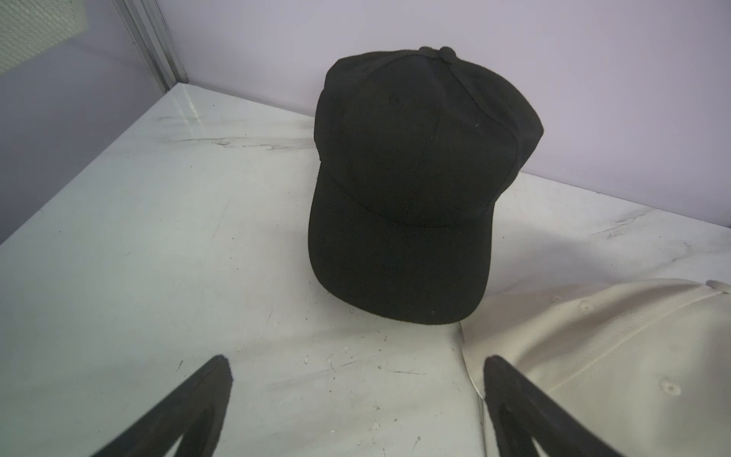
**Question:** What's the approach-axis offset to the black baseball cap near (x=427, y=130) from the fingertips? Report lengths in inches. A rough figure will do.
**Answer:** About 5 inches, forward only.

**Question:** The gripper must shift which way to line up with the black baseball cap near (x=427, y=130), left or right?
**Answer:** My answer: right.

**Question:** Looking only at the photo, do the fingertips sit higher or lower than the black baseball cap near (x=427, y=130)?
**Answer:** The fingertips are lower in the photo.

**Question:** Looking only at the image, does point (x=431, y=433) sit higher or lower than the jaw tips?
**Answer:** Point (x=431, y=433) is lower in the image.

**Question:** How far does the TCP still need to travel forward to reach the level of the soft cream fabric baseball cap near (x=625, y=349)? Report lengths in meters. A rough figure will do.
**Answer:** That'd be 0.04 meters.

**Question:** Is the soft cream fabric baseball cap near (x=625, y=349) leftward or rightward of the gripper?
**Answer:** Right.

